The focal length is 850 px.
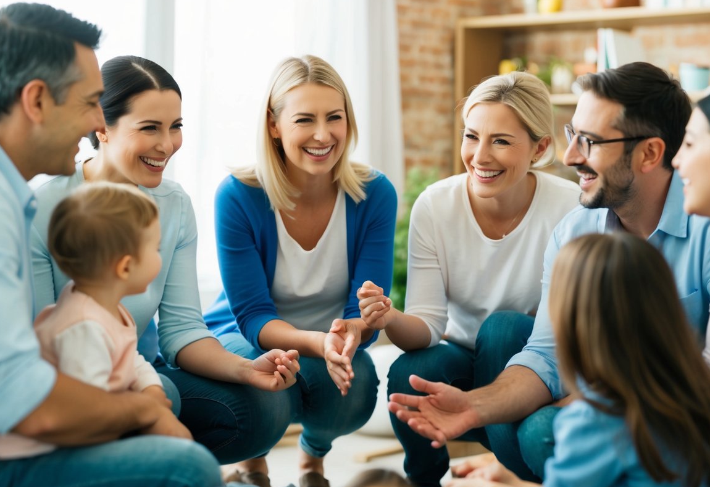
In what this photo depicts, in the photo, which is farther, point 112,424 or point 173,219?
point 173,219

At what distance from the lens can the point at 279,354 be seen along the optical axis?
81.1 inches

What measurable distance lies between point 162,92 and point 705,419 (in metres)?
1.47

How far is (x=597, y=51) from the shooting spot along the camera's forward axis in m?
4.75

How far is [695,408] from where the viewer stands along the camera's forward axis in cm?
136

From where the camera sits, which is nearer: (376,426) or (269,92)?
(269,92)

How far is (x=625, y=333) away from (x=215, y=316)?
1541 mm

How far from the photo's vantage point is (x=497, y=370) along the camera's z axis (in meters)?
2.27

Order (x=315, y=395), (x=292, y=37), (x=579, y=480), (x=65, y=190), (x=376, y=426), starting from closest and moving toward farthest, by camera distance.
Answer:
(x=579, y=480)
(x=65, y=190)
(x=315, y=395)
(x=376, y=426)
(x=292, y=37)

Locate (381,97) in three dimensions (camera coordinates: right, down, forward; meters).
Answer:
(0.15, -0.80, 4.61)

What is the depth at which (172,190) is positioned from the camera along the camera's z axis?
2.22m

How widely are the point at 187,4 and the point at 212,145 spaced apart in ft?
2.09

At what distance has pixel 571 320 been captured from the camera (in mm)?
1416

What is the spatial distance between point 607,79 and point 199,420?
133 centimetres

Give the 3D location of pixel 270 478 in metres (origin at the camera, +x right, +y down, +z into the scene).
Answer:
(-0.28, 0.78, 2.82)

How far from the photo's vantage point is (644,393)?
136 centimetres

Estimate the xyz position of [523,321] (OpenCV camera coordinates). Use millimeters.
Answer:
(457, 213, 2298)

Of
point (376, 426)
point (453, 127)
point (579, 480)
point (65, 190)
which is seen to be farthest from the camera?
point (453, 127)

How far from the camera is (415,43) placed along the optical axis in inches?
195

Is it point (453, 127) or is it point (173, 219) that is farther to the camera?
point (453, 127)

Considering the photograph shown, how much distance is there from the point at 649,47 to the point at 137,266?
3.95 m

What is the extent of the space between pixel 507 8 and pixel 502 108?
10.7 feet

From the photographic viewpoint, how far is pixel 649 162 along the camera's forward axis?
2.11 meters
